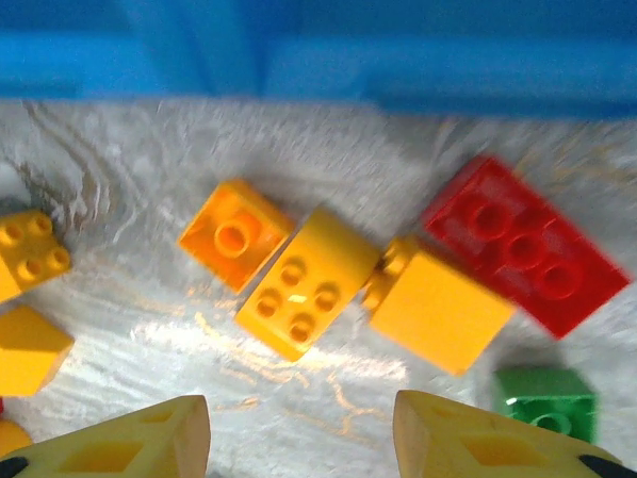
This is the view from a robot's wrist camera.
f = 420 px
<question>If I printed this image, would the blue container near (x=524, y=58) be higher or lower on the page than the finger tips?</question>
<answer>higher</answer>
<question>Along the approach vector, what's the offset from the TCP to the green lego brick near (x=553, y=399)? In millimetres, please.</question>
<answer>50 millimetres</answer>
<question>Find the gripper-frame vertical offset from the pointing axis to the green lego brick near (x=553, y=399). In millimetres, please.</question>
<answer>down by 46 millimetres</answer>
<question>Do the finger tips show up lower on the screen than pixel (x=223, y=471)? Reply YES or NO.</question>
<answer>NO</answer>
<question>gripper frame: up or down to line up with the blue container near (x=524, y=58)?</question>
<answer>up</answer>
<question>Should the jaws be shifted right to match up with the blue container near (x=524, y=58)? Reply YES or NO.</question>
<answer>YES</answer>
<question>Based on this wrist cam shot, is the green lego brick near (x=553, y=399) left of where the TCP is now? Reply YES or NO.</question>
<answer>NO</answer>
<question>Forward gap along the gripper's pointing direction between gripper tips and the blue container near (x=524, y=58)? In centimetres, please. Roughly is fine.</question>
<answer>4 centimetres</answer>
